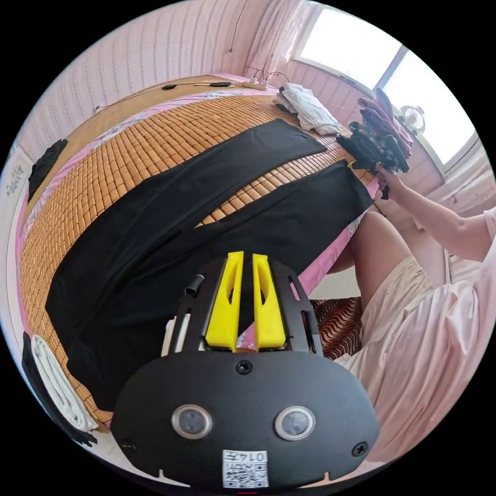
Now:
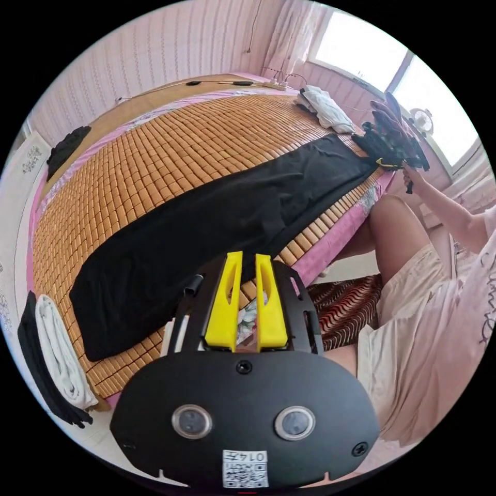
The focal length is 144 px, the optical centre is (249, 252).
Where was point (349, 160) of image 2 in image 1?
[333, 165]
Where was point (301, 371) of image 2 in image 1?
on the gripper
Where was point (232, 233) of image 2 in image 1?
[183, 284]
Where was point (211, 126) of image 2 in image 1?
[172, 139]
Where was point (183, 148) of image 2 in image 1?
[140, 171]
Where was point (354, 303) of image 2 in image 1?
[335, 332]
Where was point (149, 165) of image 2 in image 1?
[106, 195]
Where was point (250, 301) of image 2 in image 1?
hidden
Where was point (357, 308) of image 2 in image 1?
[337, 339]
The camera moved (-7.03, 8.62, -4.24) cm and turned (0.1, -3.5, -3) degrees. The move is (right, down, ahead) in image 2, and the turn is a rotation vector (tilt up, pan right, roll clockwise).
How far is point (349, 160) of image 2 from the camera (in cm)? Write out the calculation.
Same point in image 1: (333, 165)
Lens distortion: too large to triangulate
Estimated depth ≈ 46.3 cm
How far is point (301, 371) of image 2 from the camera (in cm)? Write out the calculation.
Same point in image 1: it moves with the camera, so can't triangulate
Estimated depth ≈ 4.3 cm
